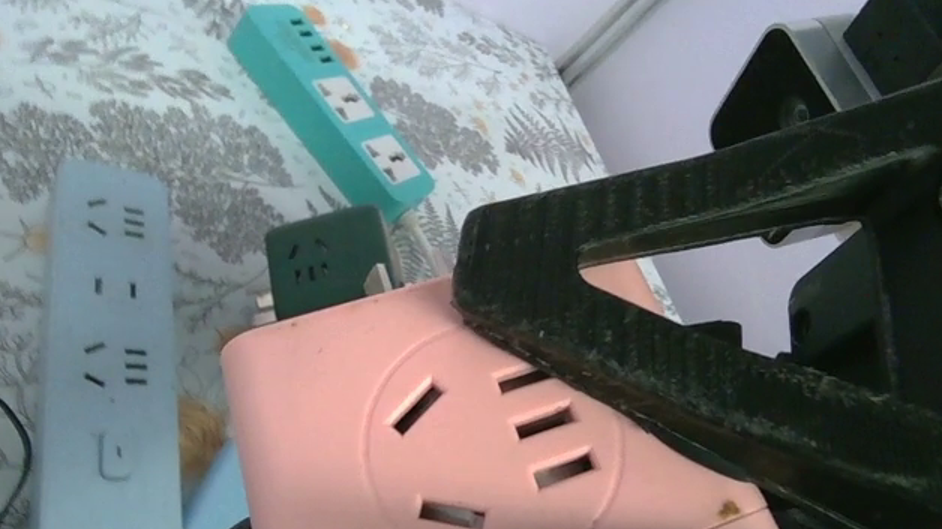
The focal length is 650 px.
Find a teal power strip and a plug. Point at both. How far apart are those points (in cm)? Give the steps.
Teal power strip: at (282, 51), depth ≈ 40.5 cm
Plug: at (326, 249), depth ≈ 30.8 cm
Gap across the image ≈ 14.5 cm
Depth gap = 40.5 - 30.8 = 9.7 cm
Total distance = √(gap across the image² + depth gap²) = √(14.5² + 9.7²) = 17.4 cm
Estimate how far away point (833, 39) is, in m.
0.142
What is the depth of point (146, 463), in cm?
23.9
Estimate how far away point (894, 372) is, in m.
0.086
